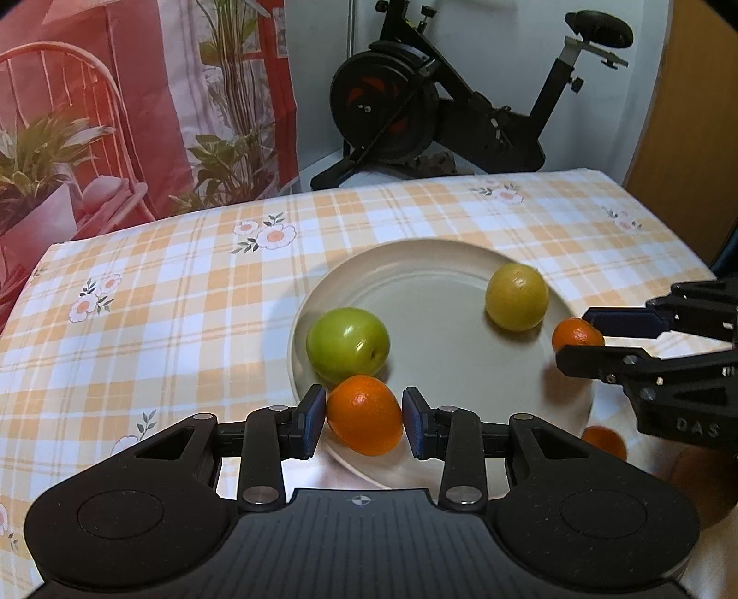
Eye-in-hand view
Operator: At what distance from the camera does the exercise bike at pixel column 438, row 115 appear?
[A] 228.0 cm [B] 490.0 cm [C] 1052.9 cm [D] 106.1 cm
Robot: [D]
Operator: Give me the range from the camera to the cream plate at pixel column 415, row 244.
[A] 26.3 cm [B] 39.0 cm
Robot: [A]
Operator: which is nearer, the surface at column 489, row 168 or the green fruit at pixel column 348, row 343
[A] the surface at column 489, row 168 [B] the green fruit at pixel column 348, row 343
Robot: [B]
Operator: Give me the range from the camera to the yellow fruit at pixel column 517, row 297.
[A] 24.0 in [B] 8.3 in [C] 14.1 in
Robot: [B]
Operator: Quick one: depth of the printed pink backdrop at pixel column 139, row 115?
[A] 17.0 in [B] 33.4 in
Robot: [A]
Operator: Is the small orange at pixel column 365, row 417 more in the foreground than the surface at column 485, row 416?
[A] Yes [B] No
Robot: [A]
